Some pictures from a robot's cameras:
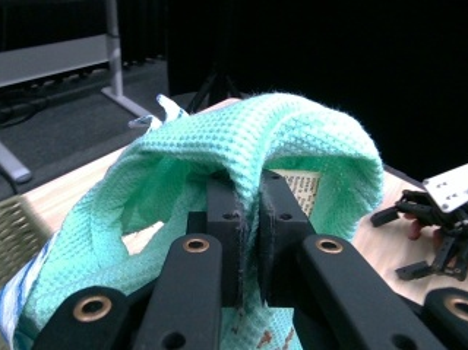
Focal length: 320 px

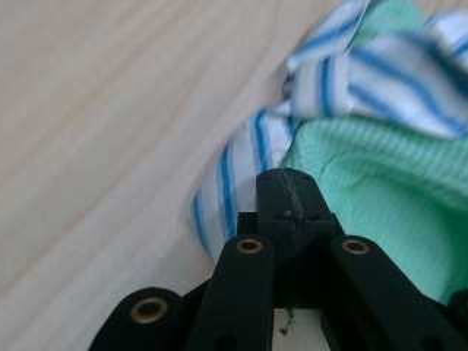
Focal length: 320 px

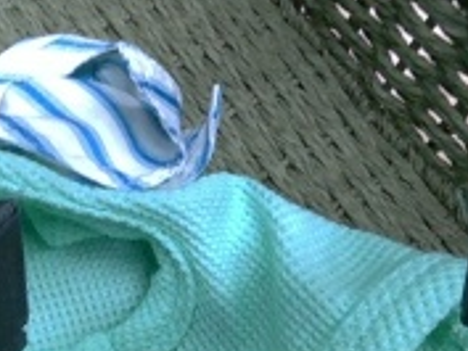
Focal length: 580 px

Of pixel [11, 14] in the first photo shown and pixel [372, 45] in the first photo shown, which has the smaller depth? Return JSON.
{"answer": "pixel [372, 45] in the first photo shown"}
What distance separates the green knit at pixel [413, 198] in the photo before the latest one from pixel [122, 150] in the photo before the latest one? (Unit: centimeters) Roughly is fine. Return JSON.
{"answer_cm": 12}
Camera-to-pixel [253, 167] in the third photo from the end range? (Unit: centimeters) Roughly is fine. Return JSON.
{"answer_cm": 9}
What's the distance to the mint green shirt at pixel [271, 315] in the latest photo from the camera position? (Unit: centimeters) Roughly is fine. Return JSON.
{"answer_cm": 14}
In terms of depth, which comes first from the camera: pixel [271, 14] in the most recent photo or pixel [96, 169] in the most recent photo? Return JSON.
{"answer": "pixel [96, 169] in the most recent photo"}
